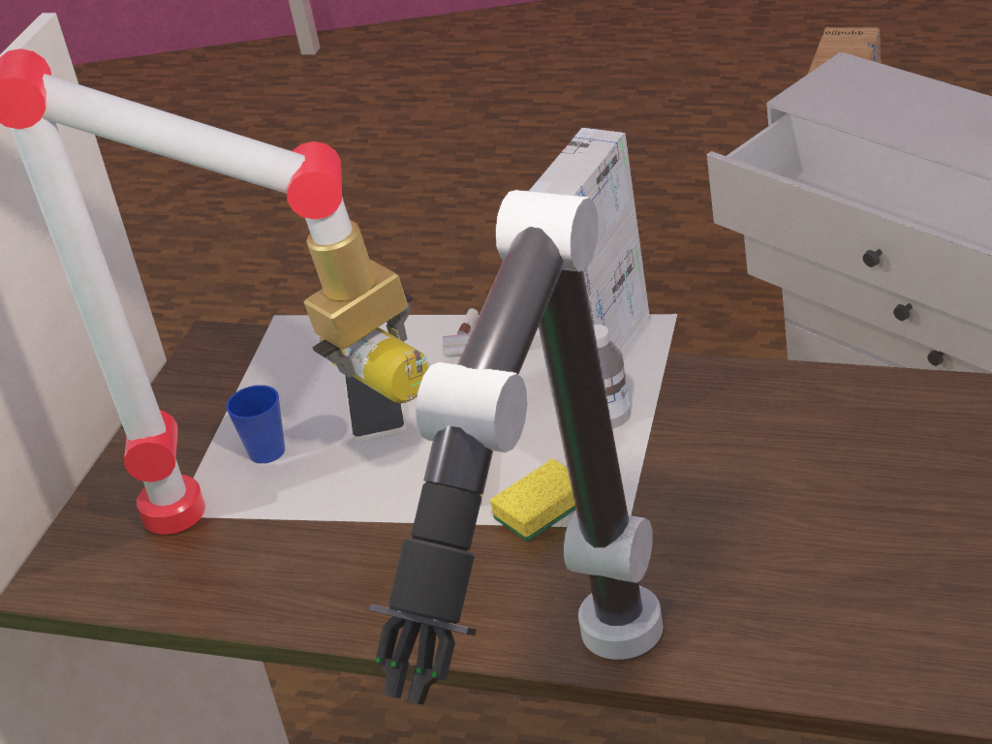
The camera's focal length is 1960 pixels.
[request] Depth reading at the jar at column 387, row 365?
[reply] 2.22 m.
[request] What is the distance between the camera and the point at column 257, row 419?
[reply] 2.40 m.
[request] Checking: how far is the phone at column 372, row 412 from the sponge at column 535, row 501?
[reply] 0.32 m.
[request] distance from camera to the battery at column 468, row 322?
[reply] 2.61 m.
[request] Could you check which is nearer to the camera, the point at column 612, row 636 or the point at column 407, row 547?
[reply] The point at column 407, row 547.
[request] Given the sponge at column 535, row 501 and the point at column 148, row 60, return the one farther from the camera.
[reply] The point at column 148, row 60.
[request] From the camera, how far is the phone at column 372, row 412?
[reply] 2.49 m.
